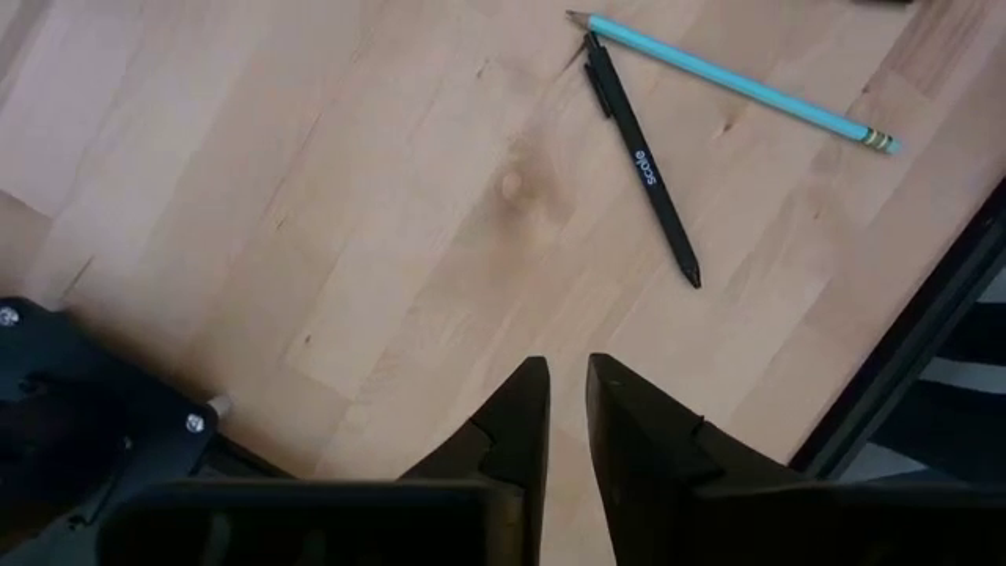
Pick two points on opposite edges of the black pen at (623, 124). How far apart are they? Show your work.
Actual span ≈ 14.6 cm
Endpoints: (585, 36), (695, 287)
Span in the image = √((695 - 585)² + (287 - 36)²) = 274 px
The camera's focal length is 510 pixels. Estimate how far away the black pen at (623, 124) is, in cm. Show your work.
Distance = focal length · actual span / span in the image = 510 · 14.6 / 274 = 27.2 cm
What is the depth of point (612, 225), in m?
0.28
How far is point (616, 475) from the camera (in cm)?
7.8
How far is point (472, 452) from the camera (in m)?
0.07
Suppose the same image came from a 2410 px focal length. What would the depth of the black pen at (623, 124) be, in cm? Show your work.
Distance = focal length · actual span / span in the image = 2410 · 14.6 / 274 = 128.4 cm
